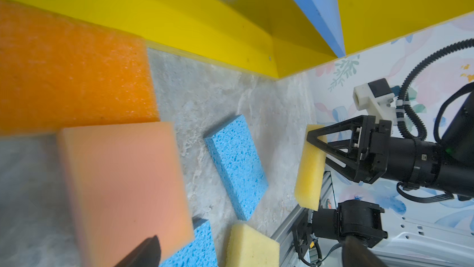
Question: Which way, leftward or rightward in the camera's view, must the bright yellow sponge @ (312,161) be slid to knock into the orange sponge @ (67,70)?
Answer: leftward

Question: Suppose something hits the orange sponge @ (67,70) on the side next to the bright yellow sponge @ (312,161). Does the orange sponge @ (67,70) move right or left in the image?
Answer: left

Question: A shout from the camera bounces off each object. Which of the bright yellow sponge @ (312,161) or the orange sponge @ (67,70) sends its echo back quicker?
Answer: the orange sponge

